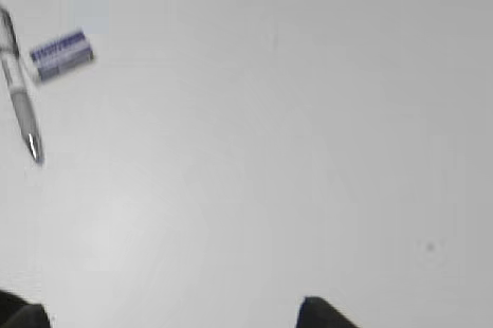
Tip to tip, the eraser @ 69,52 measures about 49 mm.
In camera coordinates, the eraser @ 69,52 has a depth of 371 mm.
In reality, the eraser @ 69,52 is 23 mm wide.
